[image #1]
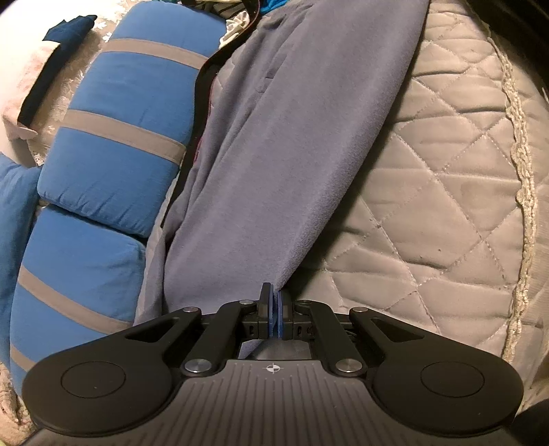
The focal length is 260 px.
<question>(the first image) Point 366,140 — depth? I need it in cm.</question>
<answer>about 14.2 cm</answer>
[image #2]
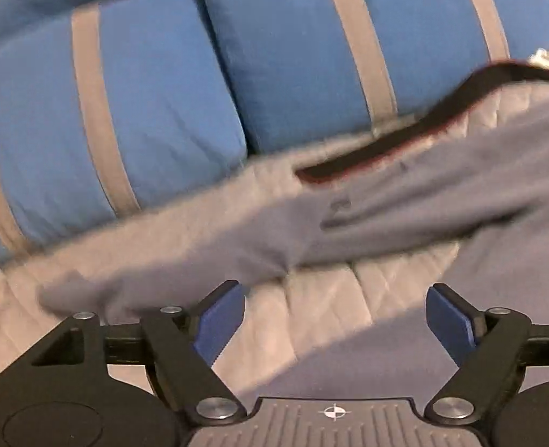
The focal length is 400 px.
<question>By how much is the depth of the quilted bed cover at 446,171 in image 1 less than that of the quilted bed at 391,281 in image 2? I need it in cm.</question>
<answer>20.8 cm</answer>
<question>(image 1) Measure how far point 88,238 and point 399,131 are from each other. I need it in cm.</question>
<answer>about 55.8 cm</answer>
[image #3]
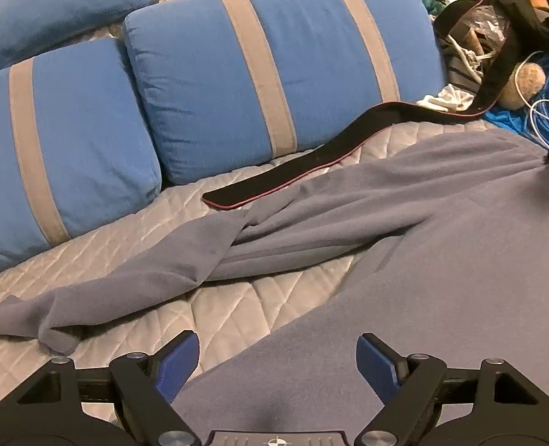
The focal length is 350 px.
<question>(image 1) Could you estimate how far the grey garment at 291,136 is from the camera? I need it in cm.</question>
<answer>about 17.7 cm</answer>
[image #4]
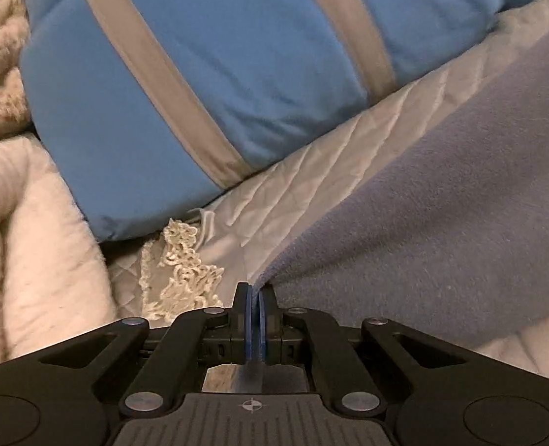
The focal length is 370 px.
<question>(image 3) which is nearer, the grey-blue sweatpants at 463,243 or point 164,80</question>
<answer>the grey-blue sweatpants at 463,243</answer>
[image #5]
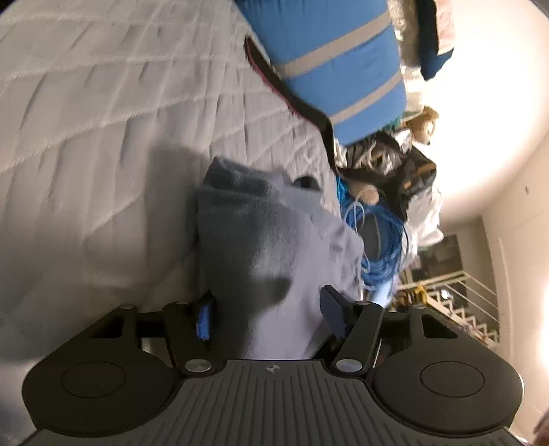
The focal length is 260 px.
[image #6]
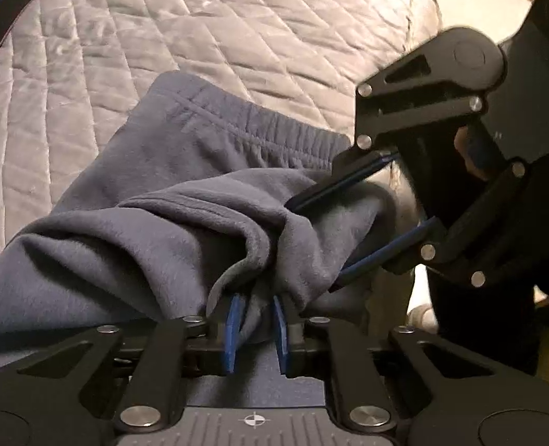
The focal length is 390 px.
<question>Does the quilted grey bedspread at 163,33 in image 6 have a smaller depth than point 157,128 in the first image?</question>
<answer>yes</answer>
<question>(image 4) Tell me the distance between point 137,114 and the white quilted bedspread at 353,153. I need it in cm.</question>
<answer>about 23.4 cm</answer>
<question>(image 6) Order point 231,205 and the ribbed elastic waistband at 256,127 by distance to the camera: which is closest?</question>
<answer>point 231,205</answer>
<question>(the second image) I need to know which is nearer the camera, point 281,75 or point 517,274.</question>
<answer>point 517,274</answer>
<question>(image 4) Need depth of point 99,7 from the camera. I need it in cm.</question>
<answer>about 33.5 cm</answer>
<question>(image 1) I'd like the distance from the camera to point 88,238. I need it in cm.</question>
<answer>about 43.6 cm</answer>
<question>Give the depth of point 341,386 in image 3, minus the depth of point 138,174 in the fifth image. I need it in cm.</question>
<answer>7.8 cm</answer>
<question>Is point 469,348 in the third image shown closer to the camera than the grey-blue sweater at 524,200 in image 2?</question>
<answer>yes</answer>
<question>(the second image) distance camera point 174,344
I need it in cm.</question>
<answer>about 8.9 cm</answer>
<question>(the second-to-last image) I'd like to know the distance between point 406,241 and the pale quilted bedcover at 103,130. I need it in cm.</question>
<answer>about 95.3 cm</answer>
